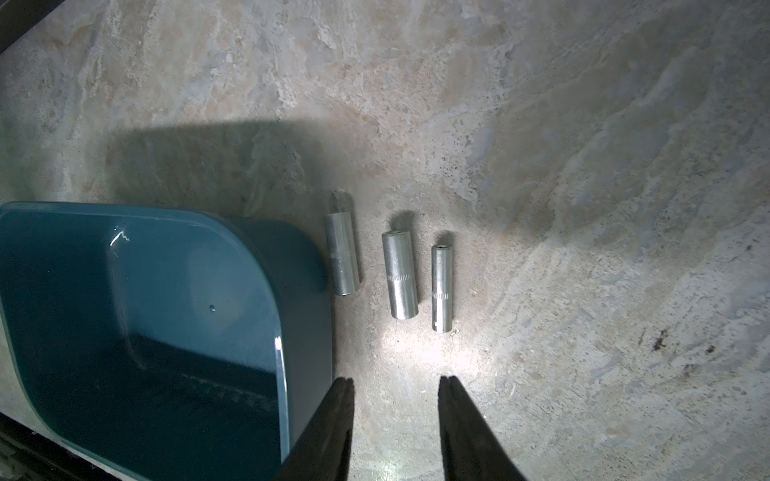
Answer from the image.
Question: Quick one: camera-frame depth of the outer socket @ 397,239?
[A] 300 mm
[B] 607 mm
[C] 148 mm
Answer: C

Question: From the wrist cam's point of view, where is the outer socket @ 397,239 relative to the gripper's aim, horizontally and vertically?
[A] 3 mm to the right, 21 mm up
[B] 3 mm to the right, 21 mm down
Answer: A

